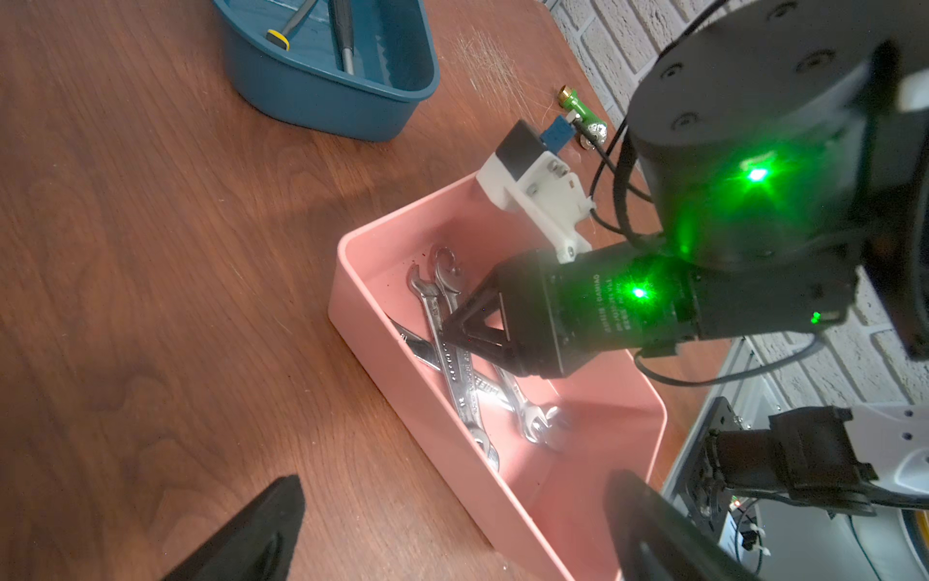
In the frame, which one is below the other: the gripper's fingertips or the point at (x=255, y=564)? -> the point at (x=255, y=564)
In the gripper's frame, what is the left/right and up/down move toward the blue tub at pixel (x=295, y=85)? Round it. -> 12 cm left / 11 cm up
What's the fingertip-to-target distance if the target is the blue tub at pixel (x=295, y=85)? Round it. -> 26 cm
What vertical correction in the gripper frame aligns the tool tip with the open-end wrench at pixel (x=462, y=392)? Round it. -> 9 cm down
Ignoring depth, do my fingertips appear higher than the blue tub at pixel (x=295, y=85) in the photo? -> no
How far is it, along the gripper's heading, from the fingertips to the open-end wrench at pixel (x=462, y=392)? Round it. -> 13 cm
